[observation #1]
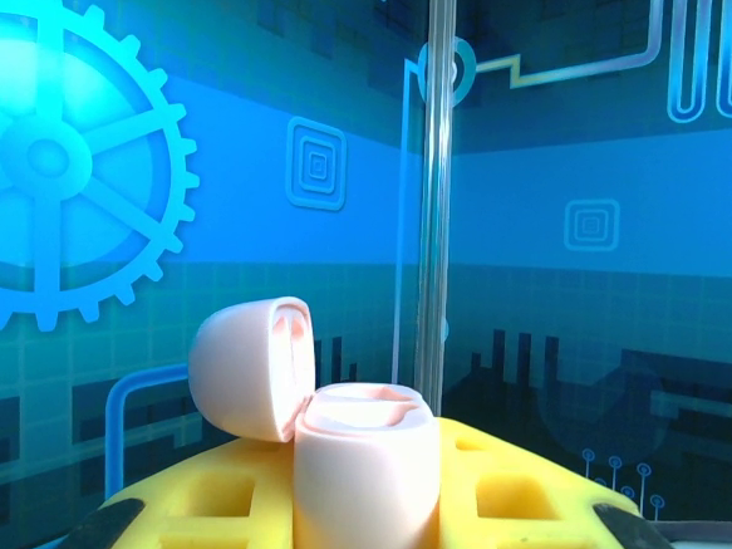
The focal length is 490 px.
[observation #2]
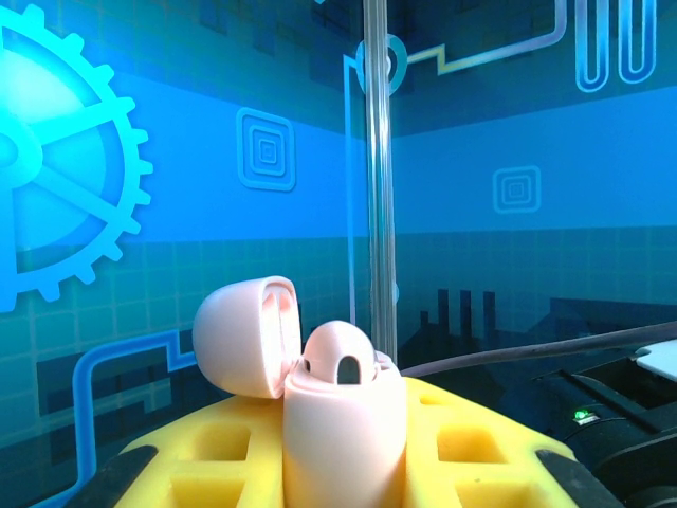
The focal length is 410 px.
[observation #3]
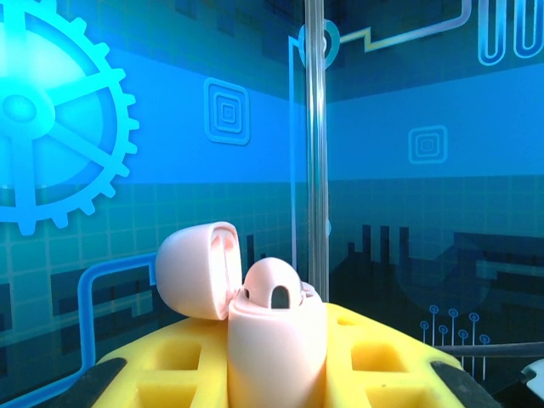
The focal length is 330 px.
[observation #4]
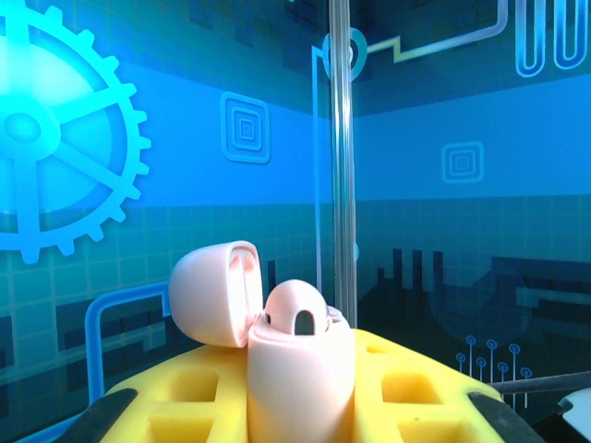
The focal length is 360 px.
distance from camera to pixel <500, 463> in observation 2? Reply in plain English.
It's roughly 0.062 m from the lens.
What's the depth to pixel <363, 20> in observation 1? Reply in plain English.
About 0.721 m.
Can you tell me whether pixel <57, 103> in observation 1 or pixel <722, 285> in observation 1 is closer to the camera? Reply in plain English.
Pixel <57, 103> in observation 1 is nearer the lens.
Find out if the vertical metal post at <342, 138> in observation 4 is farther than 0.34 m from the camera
yes
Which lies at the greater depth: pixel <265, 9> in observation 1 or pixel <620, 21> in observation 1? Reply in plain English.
I think pixel <620, 21> in observation 1.
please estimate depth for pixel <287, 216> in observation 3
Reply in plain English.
Close to 0.774 m.
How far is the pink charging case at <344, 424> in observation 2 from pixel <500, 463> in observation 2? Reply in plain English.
Around 0.025 m, point to point.
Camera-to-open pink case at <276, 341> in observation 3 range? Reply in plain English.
Close to 0.058 m.
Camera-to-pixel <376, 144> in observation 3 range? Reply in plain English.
It's roughly 0.745 m from the lens.
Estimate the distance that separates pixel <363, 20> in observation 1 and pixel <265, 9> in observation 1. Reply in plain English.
Around 0.194 m, point to point.
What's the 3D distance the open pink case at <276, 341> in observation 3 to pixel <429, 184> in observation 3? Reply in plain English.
0.706 m or so.
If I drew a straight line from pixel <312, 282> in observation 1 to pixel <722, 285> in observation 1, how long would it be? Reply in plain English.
Roughly 0.534 m.
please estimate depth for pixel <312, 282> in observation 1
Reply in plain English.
Roughly 0.664 m.
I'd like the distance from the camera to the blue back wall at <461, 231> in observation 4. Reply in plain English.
Around 0.692 m.
